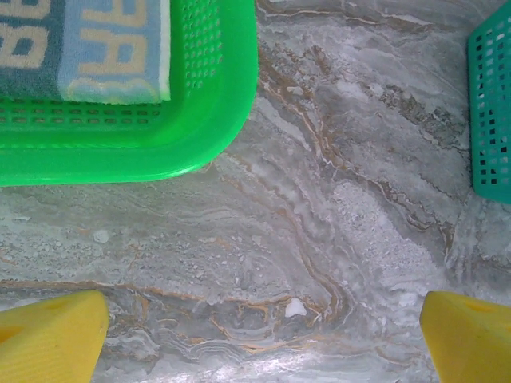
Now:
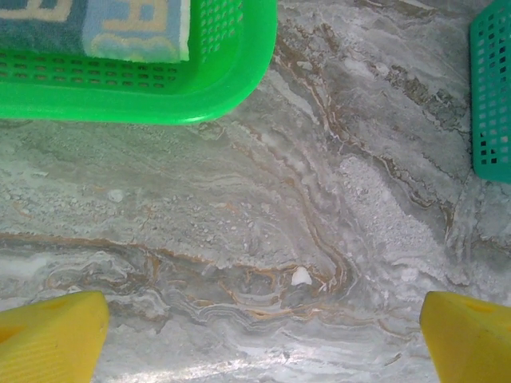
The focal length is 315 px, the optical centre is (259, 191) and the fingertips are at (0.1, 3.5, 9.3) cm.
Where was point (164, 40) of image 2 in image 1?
[142, 82]
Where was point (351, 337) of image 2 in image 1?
[348, 366]
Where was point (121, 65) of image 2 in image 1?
[103, 104]
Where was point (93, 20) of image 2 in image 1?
[69, 64]
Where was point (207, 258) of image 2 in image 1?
[197, 295]
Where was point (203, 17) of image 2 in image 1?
[186, 49]
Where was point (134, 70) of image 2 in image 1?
[116, 107]
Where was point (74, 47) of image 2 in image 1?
[50, 93]
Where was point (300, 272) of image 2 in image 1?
[294, 303]
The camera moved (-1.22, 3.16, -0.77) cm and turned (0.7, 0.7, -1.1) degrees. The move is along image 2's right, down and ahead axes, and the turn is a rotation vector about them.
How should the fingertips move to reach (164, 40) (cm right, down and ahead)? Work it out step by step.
Match in image 1: (142, 82)
Lens distortion: small
Without the rotation = (142, 82) rotated by (-0.7, -0.7, 1.1) degrees = (140, 84)
Shift in y = 84 - 40 = 44 px
Pixels from centre = 84 - 191 = -107 px
Depth = (focal length * move down - pixels from centre * move ahead) / shift = (315 * 3.16 - (-107) * (-0.77)) / 44 = (995.4 - 82.39) / 44 = 913.01 / 44 = 20.8 cm
Right of the camera ~ -6.4 cm
Down from the camera ~ -10.1 cm
Offset = (right, down, depth) - fingertips = (-6.4, -10.1, 20.8) - (0.1, 3.5, 9.3) = (-6.5, -13.6, 11.5) cm
Between the fingers? no
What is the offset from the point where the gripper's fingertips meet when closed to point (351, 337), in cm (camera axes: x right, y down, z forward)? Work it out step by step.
Match in image 1: (348, 366)
Lens distortion: small
Without the rotation = (348, 366) rotated by (-0.7, -0.7, 1.1) degrees = (341, 372)
Shift in y = 372 - 337 = 35 px
Pixels from centre = 372 - 191 = 181 px
Depth = (focal length * move down - pixels from centre * move ahead) / shift = (315 * 3.16 - 181 * (-0.77)) / 35 = (995.4 - (-139.37)) / 35 = 1134.77 / 35 = 32.4 cm
Right of the camera ~ 9.6 cm
Down from the camera ~ 15.1 cm
Offset = (right, down, depth) - fingertips = (9.6, 15.1, 32.4) - (0.1, 3.5, 9.3) = (9.5, 11.6, 23.1) cm
Between the fingers? no
